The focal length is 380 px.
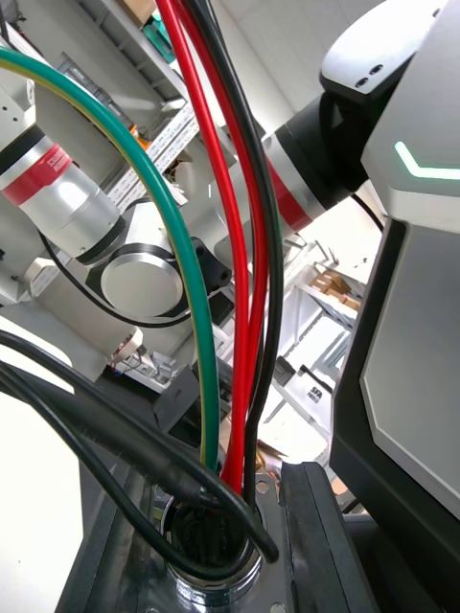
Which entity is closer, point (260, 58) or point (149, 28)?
point (149, 28)

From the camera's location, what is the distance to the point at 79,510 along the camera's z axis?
510mm

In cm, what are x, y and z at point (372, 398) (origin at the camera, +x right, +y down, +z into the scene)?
(6.1, 3.9, 15.7)

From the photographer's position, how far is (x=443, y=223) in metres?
0.143

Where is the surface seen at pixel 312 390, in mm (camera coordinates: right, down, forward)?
(592, 587, 2585)

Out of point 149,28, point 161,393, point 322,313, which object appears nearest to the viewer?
point 149,28

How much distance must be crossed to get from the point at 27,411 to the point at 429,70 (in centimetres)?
66.0

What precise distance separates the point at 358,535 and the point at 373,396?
0.106 metres

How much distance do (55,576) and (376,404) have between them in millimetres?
437

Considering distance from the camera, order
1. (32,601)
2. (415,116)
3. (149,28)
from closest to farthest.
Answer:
(415,116) < (32,601) < (149,28)

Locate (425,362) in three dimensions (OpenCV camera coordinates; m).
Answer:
(0.074, 0.021, 0.138)

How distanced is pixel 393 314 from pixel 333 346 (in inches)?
121.03

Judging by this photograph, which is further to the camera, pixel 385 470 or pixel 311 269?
pixel 311 269

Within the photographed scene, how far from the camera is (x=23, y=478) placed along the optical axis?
483 millimetres

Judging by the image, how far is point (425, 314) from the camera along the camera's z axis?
5.66 inches

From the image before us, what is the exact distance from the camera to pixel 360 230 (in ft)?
10.679

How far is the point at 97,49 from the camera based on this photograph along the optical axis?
7.634 ft

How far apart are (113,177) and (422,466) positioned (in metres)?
2.665

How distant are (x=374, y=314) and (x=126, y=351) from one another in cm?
157.4

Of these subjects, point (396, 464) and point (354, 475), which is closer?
point (396, 464)

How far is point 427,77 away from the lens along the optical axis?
0.162 meters

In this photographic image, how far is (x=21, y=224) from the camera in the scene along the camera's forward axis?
7.842 feet

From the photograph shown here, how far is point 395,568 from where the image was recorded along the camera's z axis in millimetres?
180
